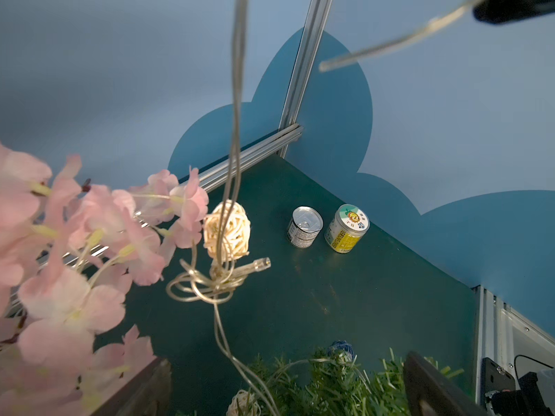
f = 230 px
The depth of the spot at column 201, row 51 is 389 millimeters.
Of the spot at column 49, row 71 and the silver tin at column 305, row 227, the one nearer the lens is the spot at column 49, row 71.
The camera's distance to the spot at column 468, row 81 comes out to 472 millimeters.
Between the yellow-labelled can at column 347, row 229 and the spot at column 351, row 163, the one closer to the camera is the yellow-labelled can at column 347, row 229.
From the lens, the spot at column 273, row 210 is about 595 millimeters away.
